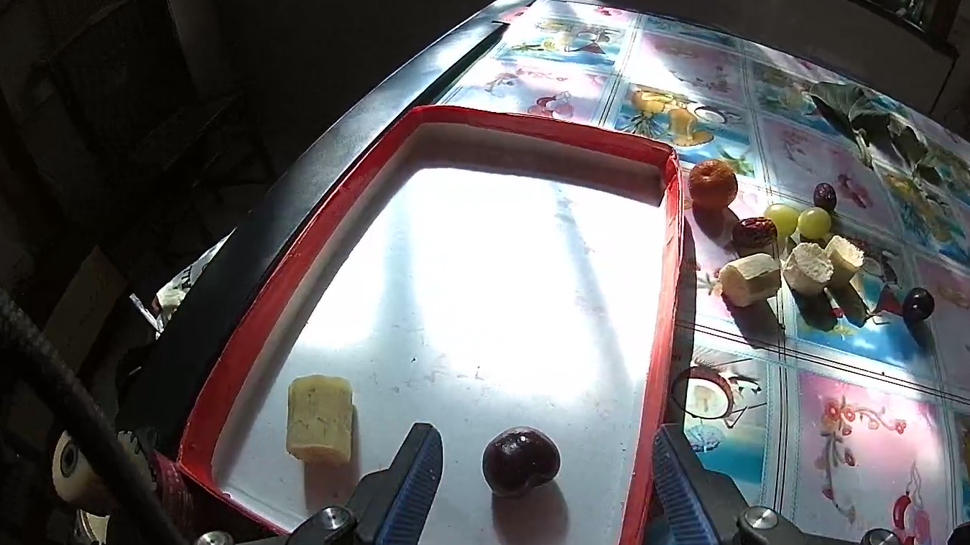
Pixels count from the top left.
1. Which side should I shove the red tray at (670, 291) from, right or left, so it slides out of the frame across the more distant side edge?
right
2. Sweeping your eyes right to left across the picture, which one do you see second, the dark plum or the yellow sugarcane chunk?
the yellow sugarcane chunk
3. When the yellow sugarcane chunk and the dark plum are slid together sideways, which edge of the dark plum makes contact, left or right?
left
